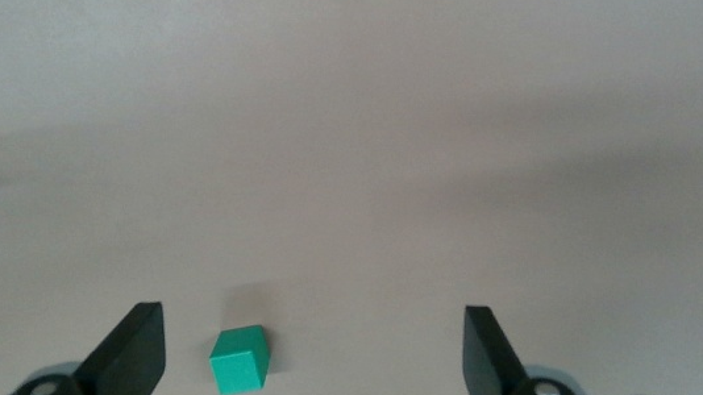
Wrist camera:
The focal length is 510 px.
More than 40mm wide: is that true of the green cube at 240,354?
1: No
2: Yes

2

How far does the camera sit from the green cube at 240,354?
1: 546mm
2: 1020mm
3: 292mm

1

